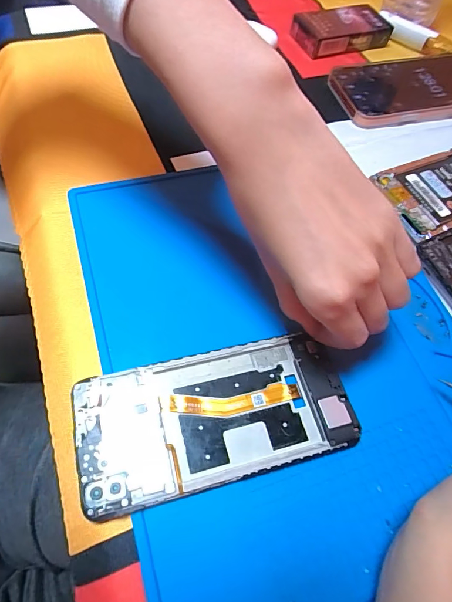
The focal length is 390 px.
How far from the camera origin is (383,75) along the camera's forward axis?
38.5 centimetres

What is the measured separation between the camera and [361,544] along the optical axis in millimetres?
197

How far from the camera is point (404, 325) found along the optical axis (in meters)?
0.26

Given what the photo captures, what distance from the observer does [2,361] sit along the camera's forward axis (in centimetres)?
49.0

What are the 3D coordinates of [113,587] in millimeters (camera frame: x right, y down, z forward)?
(-53, 135, 183)

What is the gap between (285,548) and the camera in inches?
7.64

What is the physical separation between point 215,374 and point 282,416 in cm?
4.5

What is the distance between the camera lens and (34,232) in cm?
28.0

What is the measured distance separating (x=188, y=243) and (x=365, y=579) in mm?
221

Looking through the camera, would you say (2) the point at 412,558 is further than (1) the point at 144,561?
No

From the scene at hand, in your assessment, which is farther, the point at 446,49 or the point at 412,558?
the point at 446,49

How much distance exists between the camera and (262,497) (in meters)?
0.20

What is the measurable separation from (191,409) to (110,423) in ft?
0.14

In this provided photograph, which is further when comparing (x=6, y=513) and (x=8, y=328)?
(x=8, y=328)

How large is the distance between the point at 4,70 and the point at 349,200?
1.194 ft

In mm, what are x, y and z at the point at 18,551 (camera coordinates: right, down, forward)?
(-173, 208, 323)

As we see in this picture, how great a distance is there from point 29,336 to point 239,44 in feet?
1.40

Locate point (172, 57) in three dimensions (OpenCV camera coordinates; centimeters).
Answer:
(-2.2, -10.1, 16.0)

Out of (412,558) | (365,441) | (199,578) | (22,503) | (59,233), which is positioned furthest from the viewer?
(22,503)

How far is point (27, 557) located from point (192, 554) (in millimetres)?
221

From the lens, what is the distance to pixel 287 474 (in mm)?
209

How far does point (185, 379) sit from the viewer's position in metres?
0.22

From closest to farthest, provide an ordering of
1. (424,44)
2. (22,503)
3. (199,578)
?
(199,578) < (22,503) < (424,44)
